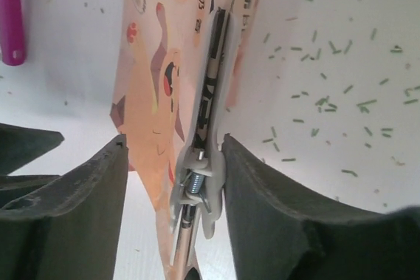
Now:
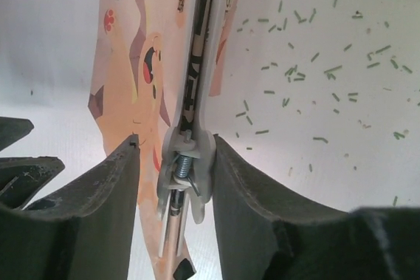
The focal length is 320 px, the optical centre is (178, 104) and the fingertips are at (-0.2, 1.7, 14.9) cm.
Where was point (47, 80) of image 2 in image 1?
[79, 92]
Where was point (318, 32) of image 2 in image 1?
[353, 64]
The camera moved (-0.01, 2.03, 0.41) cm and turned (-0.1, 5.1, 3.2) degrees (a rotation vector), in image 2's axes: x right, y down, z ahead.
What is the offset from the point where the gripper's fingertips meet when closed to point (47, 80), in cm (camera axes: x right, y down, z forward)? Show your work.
Same point in image 1: (79, 92)
Lens distortion: small
Without the rotation = (79, 92) rotated by (0.1, -5.1, -3.2) degrees = (46, 98)
Shift in y = 98 - 80 = 18 px
Pixels from centre = 98 - 104 = -6 px
Depth = (focal length × move down - pixels from centre × move ahead) / shift = (320 × 2.03 - (-6) × 0.41) / 18 = (649.6 - (-2.46)) / 18 = 652.06 / 18 = 36.2 cm
Right of the camera = (x - centre x) × depth / focal length = (47 - 178) × 36.2 / 320 = -14.8 cm
Down from the camera = (y - centre y) × depth / focal length = (80 - 104) × 36.2 / 320 = -2.7 cm
From the fingertips = (right, down, depth) - fingertips = (-14.8, -2.7, 36.2) - (-0.2, 1.7, 14.9) = (-14.6, -4.4, 21.3) cm
If I closed now, would that point be between the fingertips? no
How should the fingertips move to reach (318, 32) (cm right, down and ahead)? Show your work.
Same point in image 1: (353, 64)
Lens distortion: small
Without the rotation = (353, 64) rotated by (0.1, -5.1, -3.2) degrees = (315, 57)
Shift in y = 57 - 32 = 25 px
Pixels from centre = 57 - 104 = -47 px
Depth = (focal length × move down - pixels from centre × move ahead) / shift = (320 × 2.03 - (-47) × 0.41) / 25 = (649.6 - (-19.27)) / 25 = 668.87 / 25 = 26.8 cm
Right of the camera ≈ 11.9 cm
Down from the camera ≈ -6.1 cm
From the fingertips = (right, down, depth) - fingertips = (11.9, -6.1, 26.8) - (-0.2, 1.7, 14.9) = (12.1, -7.8, 11.9) cm
If I closed now, would that point be between the fingertips? no
